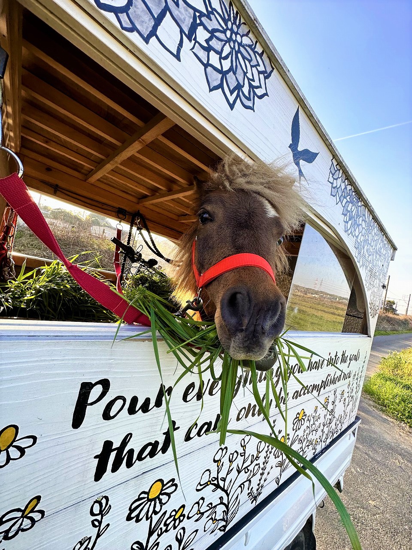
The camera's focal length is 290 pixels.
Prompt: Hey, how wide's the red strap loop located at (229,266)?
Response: About 1.0 inches.

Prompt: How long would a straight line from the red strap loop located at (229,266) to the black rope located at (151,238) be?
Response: ~30.6 inches

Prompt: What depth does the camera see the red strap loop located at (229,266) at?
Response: Close to 20.5 inches.

